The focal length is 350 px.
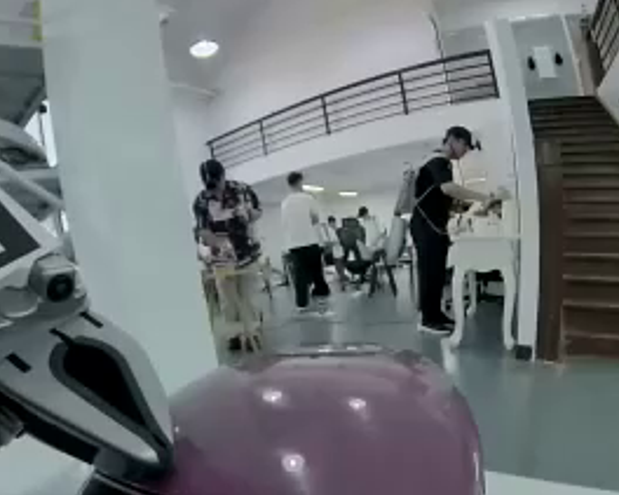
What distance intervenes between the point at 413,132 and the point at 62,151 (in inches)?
243.89

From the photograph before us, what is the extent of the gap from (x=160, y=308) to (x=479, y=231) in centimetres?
224.4

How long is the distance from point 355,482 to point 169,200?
2.891 feet

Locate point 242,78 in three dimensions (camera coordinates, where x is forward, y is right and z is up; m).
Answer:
(7.612, -1.305, 3.635)

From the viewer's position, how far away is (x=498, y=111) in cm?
556.2

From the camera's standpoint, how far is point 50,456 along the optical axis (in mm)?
772

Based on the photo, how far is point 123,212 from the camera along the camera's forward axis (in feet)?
2.623

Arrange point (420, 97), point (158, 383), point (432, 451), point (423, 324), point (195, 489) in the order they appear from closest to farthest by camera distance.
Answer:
point (195, 489) → point (432, 451) → point (158, 383) → point (423, 324) → point (420, 97)

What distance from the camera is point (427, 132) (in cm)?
615.6

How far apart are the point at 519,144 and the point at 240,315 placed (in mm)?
2346

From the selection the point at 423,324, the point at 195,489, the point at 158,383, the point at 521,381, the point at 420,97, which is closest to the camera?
the point at 195,489

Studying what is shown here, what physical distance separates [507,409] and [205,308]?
1.521m

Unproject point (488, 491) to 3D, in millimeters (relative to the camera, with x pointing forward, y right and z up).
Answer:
(390, 262, -310)

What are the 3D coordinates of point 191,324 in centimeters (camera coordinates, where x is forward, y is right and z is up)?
(90.2, -31.6, -19.8)

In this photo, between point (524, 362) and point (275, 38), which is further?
point (275, 38)

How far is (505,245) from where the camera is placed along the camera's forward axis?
2.304m

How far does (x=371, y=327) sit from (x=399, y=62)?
17.338 feet

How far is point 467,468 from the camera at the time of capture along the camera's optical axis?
0.519 ft

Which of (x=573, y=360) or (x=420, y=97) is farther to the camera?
(x=420, y=97)

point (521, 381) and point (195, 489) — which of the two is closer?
point (195, 489)

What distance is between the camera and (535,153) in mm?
2022

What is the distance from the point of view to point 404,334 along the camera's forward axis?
294.6cm

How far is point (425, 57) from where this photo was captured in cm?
633.4
